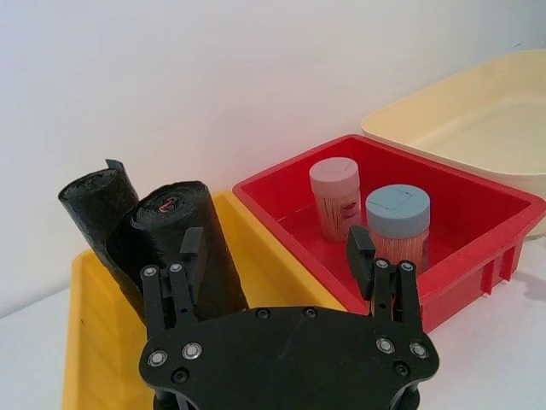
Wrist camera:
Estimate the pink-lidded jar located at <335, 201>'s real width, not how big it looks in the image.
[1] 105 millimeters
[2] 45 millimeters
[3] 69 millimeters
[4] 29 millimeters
2
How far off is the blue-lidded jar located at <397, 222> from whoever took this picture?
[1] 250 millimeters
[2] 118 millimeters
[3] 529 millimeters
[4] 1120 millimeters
1
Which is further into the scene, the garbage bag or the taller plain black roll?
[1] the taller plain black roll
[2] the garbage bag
1
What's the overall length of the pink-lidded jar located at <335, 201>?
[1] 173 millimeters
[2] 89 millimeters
2
